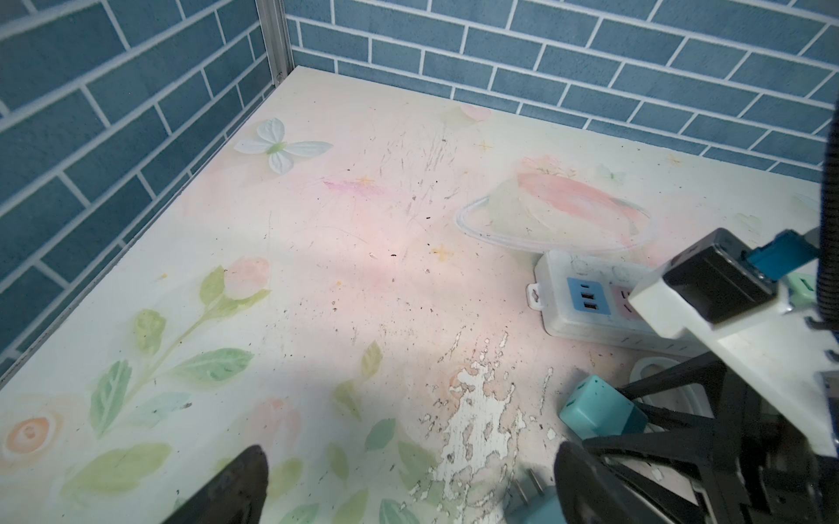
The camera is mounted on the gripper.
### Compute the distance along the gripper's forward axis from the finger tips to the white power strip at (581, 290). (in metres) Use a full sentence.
The along-axis distance from the fingertips to the white power strip at (581, 290) works out to 0.176 metres.

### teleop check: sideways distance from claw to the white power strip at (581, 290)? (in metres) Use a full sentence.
I need to move sideways to line up with the white power strip at (581, 290), and the move is 0.159 metres right.

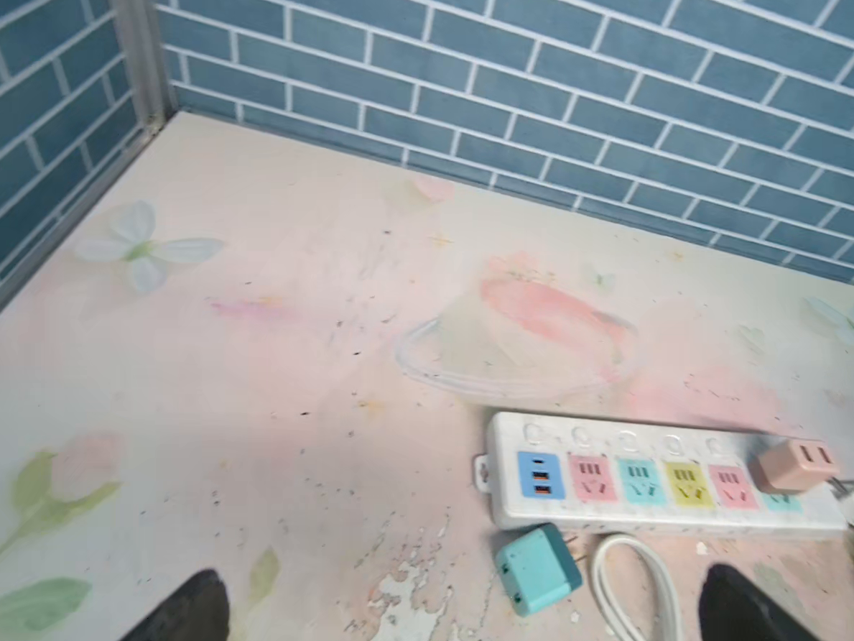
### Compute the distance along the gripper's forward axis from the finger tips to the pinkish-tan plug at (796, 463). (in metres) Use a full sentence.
The along-axis distance from the fingertips to the pinkish-tan plug at (796, 463) works out to 0.214 metres.

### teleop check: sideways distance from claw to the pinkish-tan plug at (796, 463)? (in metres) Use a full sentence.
I need to move sideways to line up with the pinkish-tan plug at (796, 463), and the move is 0.257 metres right.

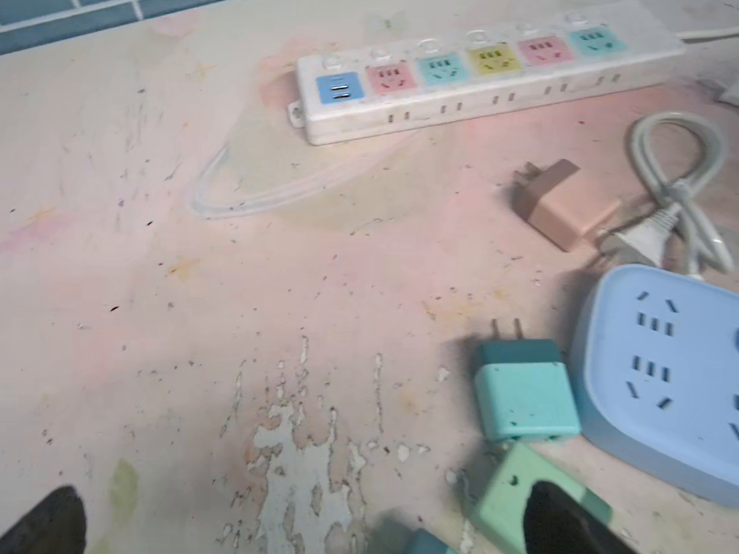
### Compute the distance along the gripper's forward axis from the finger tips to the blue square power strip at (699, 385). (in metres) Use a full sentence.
The along-axis distance from the fingertips to the blue square power strip at (699, 385) works out to 0.098 metres.

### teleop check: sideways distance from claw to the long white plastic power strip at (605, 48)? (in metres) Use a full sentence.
I need to move sideways to line up with the long white plastic power strip at (605, 48), and the move is 0.236 metres right.

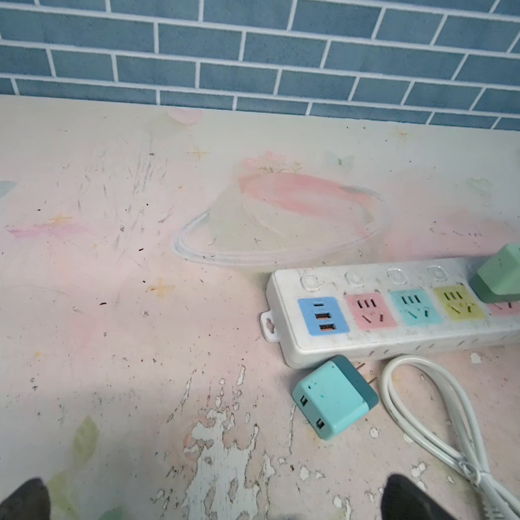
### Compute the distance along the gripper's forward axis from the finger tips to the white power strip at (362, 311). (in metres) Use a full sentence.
The along-axis distance from the fingertips to the white power strip at (362, 311) works out to 0.178 metres.

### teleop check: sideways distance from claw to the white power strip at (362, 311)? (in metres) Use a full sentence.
I need to move sideways to line up with the white power strip at (362, 311), and the move is 0.122 metres right.

